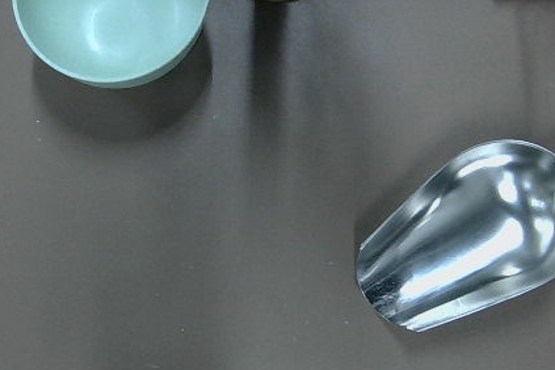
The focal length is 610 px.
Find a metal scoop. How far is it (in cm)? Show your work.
Position in the image: (495, 226)
Edge pixels: (480, 146), (538, 285)
Size in pixels = √((538 − 480)² + (285 − 146)²) = 151 px
True size ≈ 9.7 cm
Distance from the camera = focal length × true size / size in pixels = 610 × 9.7 / 151 = 39.2 cm
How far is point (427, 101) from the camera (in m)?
0.44
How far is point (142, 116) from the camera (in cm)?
44.9
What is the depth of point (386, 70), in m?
0.44
